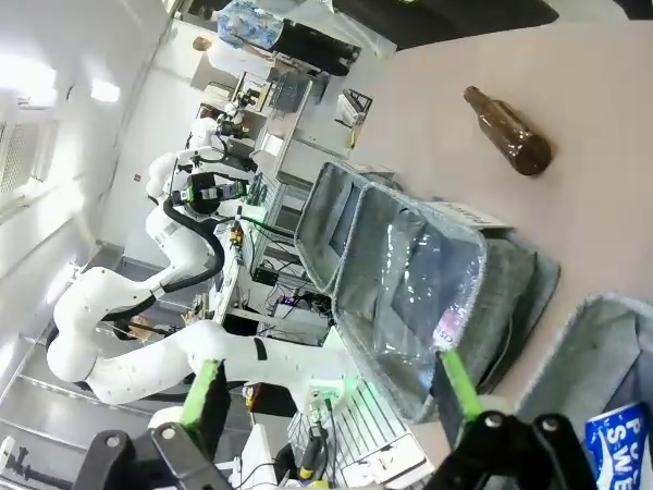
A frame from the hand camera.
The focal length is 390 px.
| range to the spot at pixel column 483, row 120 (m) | 0.466 |
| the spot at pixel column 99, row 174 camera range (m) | 4.453 |
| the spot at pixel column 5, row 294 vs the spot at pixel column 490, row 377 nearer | spot at pixel column 490, row 377 |
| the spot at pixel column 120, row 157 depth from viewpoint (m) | 5.121 |
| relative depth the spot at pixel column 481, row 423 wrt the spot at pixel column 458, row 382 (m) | -0.020 |
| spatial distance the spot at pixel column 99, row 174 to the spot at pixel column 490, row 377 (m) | 5.248 |
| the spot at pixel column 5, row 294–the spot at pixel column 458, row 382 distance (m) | 3.981 |
